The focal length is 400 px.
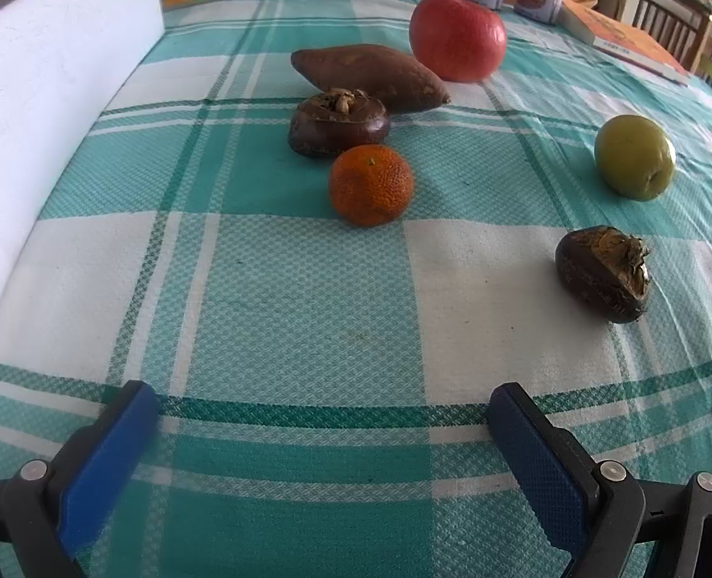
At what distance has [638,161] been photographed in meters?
0.16

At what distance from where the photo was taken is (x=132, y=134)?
0.18 m

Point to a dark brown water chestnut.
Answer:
(339, 122)

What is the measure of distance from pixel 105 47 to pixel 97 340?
20.4 centimetres

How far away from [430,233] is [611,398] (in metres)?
0.09

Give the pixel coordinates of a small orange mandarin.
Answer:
[371,184]

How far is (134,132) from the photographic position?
0.604ft

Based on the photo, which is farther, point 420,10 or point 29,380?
point 420,10

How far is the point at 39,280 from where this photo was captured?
12.5 cm

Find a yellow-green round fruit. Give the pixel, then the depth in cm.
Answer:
[634,157], 15.9 cm

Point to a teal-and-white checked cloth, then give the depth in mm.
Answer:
[299, 298], 132 mm

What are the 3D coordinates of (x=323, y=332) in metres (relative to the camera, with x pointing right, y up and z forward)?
(-0.010, -0.014, 0.126)

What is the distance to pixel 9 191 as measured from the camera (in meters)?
0.12

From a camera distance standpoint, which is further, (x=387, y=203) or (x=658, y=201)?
(x=658, y=201)

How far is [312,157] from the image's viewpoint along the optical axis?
16.7cm

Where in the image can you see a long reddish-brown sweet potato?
(369, 77)

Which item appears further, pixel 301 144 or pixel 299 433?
pixel 301 144

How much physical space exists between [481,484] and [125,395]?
10.3 cm

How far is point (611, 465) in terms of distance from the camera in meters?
0.07

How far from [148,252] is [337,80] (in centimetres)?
12.6

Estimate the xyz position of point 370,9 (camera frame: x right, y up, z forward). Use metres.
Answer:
(0.021, 0.280, 0.327)

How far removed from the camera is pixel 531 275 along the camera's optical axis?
0.14m

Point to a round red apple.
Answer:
[458,36]
